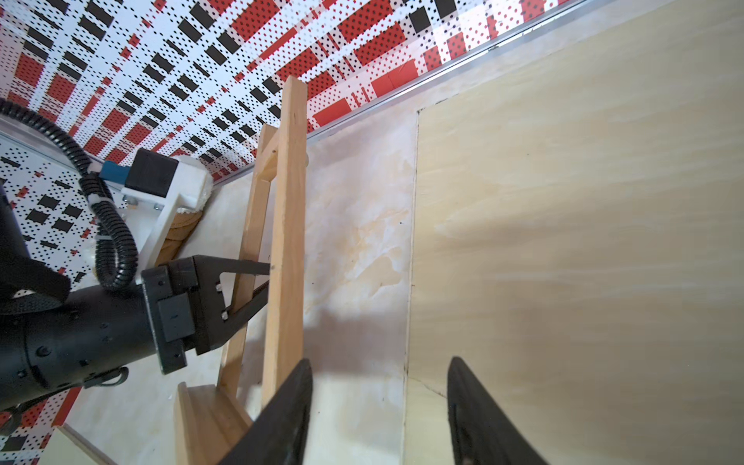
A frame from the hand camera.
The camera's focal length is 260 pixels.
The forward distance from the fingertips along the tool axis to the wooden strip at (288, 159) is 10.6 cm.
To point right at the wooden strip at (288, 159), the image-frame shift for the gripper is up.
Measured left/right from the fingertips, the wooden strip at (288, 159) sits 5.7 cm left.
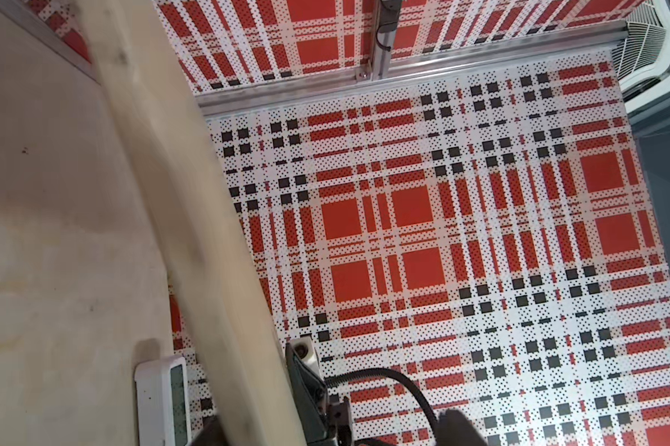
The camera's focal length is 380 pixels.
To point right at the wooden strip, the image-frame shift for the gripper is up.
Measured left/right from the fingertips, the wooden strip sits 1.6 cm left.
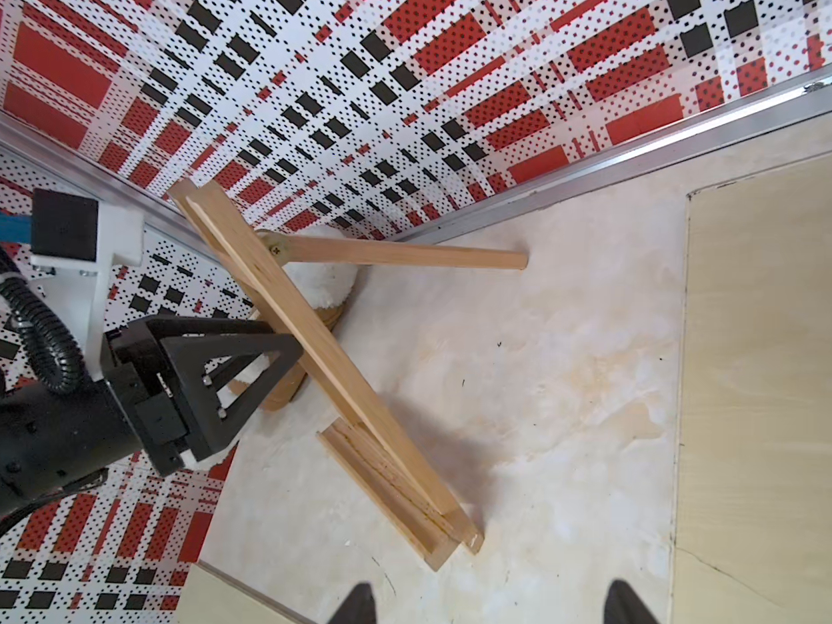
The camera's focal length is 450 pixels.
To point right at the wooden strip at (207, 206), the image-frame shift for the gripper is up.
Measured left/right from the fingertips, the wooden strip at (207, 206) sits 13.2 cm left.
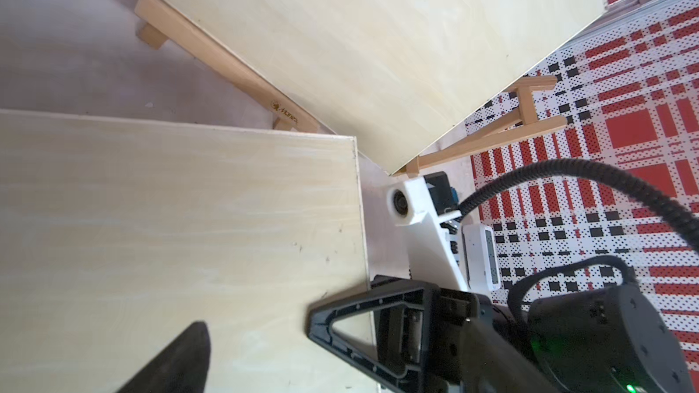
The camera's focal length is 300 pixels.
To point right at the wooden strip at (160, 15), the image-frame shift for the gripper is up.
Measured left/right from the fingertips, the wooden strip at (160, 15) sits 14.3 cm left.
